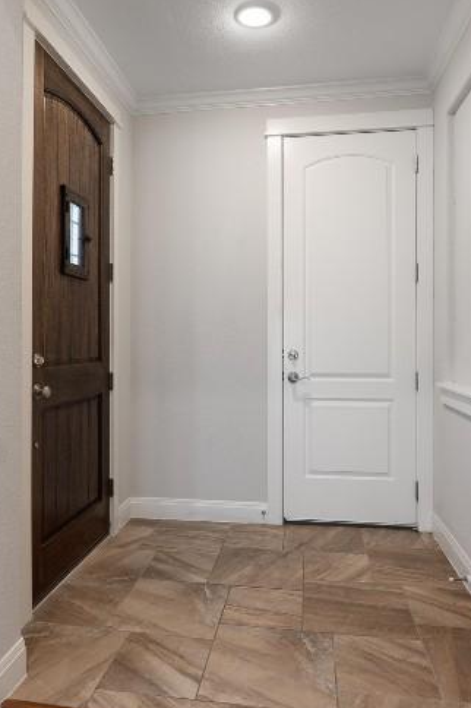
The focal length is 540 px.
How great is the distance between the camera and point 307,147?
308cm

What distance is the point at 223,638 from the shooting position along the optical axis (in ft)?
6.64

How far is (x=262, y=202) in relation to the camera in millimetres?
3161

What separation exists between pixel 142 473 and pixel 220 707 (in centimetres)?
181

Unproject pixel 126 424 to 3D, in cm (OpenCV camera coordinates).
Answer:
(-66, 42, 324)

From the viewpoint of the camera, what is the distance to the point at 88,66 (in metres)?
2.59

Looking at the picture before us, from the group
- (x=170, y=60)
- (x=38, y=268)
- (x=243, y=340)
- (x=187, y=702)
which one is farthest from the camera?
(x=243, y=340)

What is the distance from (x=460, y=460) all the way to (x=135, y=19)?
2541 millimetres

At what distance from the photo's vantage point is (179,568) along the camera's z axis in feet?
8.65

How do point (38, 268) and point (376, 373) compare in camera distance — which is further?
point (376, 373)

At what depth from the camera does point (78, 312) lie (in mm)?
2596

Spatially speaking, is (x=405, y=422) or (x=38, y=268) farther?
(x=405, y=422)

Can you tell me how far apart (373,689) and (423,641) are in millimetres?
376

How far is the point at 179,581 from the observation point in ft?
8.18

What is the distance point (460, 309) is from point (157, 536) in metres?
2.03

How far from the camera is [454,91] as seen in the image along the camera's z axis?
2561 mm

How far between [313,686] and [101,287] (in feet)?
6.72

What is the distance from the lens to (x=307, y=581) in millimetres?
2504

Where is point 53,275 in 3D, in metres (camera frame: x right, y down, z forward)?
(-0.80, -0.35, 2.33)

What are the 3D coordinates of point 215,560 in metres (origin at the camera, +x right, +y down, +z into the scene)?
(-0.10, 1.02, 2.73)

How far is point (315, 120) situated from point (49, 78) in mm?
1522

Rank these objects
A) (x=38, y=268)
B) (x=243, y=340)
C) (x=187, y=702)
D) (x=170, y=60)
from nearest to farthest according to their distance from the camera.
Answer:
(x=187, y=702) → (x=38, y=268) → (x=170, y=60) → (x=243, y=340)

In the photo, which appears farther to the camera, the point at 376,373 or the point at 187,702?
the point at 376,373
